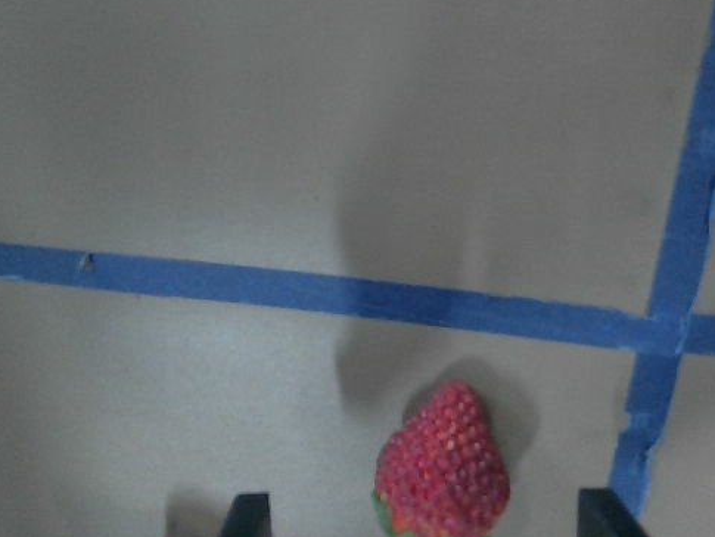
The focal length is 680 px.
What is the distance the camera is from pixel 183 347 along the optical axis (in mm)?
174

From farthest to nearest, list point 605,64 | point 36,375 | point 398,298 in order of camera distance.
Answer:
point 36,375, point 398,298, point 605,64

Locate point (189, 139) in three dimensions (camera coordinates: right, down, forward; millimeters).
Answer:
(-38, -29, 156)

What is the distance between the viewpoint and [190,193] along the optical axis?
16.0 cm

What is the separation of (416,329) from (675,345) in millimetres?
58

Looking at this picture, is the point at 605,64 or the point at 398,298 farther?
the point at 398,298

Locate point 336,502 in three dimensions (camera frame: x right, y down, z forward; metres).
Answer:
(-0.005, 0.062, 0.182)

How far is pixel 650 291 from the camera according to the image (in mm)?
149

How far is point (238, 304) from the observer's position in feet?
0.549

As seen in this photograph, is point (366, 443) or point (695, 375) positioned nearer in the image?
point (695, 375)

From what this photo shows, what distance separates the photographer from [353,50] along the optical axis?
14.3 cm

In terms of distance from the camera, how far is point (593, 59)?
13.6cm

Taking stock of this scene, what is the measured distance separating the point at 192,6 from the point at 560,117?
3.18 inches

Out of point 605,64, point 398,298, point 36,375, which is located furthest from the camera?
point 36,375

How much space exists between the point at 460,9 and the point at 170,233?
0.272ft

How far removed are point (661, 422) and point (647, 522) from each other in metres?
0.029

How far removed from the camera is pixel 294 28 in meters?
0.144

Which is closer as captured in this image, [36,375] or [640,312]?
[640,312]

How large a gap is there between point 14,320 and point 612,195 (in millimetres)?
151

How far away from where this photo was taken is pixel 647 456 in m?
0.162

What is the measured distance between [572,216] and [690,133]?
2.8 centimetres

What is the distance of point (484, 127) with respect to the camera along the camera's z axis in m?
0.144

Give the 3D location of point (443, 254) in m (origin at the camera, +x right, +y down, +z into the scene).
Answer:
(0.019, -0.003, 0.154)
